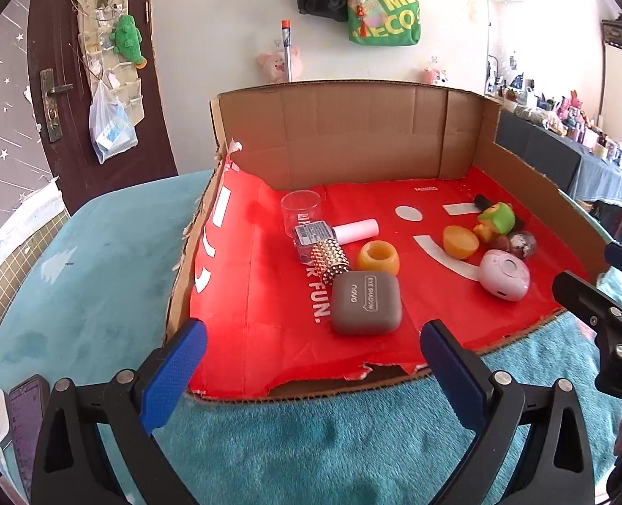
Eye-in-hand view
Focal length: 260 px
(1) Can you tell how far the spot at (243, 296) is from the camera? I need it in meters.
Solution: 0.181 meters
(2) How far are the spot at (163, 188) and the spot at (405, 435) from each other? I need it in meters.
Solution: 0.454 meters
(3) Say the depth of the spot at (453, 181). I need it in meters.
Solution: 0.338 meters
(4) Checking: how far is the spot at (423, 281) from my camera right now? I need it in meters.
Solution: 0.202 meters
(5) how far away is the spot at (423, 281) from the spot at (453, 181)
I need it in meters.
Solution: 0.223 meters
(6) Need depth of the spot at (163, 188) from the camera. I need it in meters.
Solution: 0.379 meters
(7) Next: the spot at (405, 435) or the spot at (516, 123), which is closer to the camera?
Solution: the spot at (405, 435)
